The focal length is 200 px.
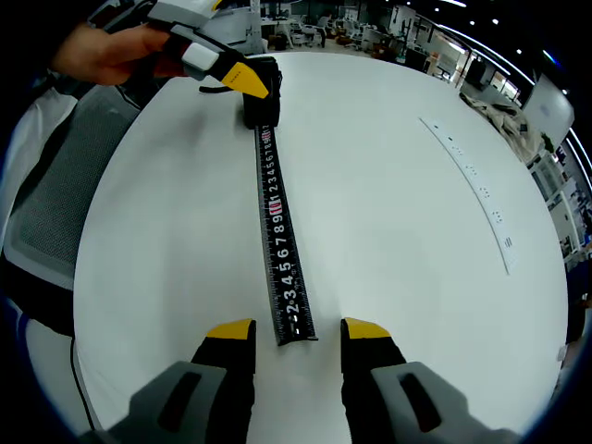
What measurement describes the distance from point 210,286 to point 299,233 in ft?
0.27

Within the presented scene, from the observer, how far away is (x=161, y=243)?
15.0cm

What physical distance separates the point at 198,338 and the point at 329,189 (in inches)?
6.76

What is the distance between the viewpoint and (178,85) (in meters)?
0.34

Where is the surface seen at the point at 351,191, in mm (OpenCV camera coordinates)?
(50, -35, 179)

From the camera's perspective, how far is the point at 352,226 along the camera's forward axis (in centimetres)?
16.3

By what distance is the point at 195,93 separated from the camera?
11.49 inches

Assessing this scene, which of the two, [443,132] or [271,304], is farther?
[443,132]

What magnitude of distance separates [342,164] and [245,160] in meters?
0.10

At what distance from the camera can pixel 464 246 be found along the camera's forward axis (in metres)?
0.16

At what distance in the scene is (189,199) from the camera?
0.17 meters

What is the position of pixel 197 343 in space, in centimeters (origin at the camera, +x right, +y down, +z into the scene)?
(-7.8, 8.8, 11.6)

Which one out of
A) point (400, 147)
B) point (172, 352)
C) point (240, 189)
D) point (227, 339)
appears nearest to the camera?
point (227, 339)

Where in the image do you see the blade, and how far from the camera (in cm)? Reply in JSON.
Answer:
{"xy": [277, 250], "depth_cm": 14.2}

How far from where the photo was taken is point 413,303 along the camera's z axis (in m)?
0.13

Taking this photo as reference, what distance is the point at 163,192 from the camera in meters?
0.17

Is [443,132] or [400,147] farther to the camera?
[443,132]
